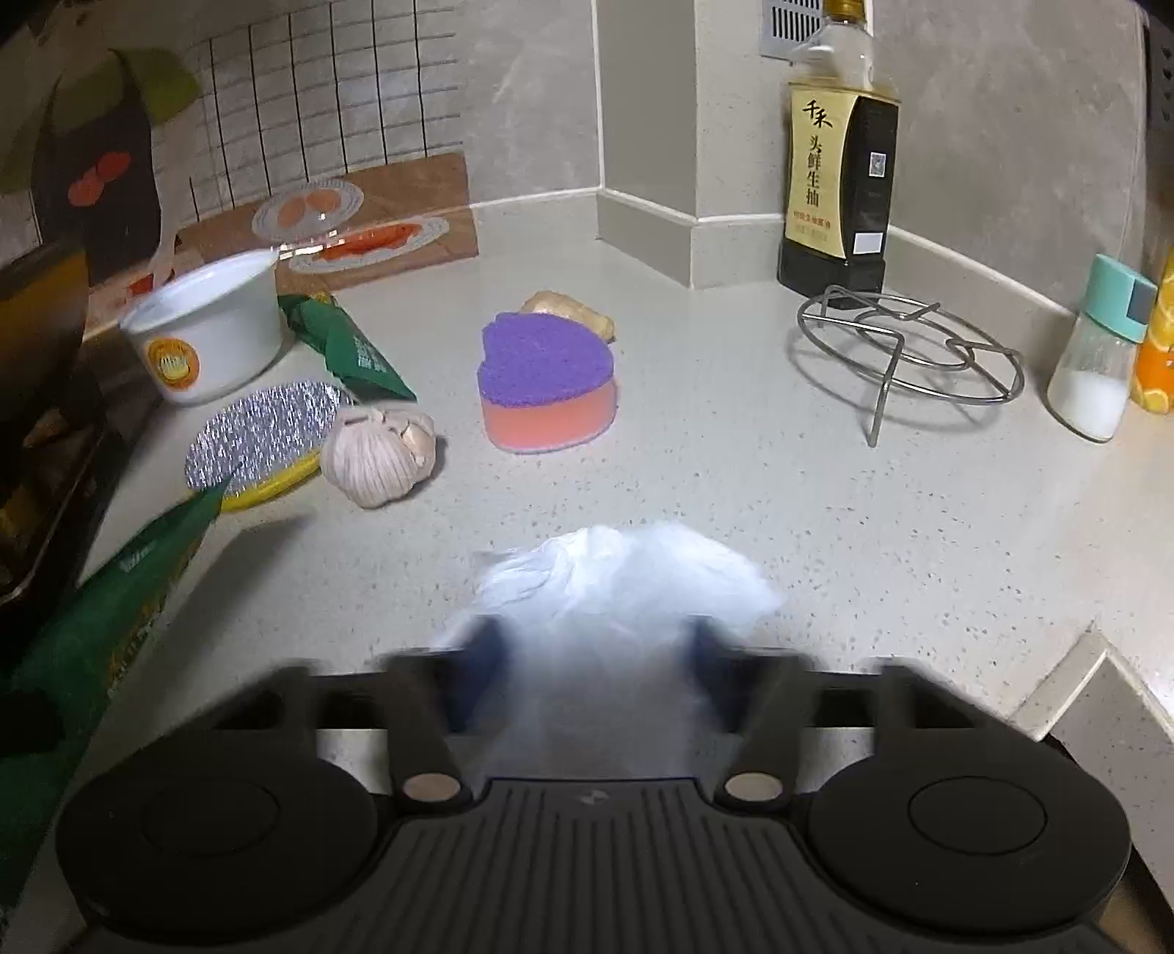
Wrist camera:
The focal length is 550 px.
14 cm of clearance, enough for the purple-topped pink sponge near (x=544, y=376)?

Yes

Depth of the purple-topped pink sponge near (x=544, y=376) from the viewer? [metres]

0.254 m

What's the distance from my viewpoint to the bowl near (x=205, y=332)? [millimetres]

294 mm

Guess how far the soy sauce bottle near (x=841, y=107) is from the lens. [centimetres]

29.0 cm

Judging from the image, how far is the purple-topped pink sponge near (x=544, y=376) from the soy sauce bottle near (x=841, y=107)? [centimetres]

30.4 cm

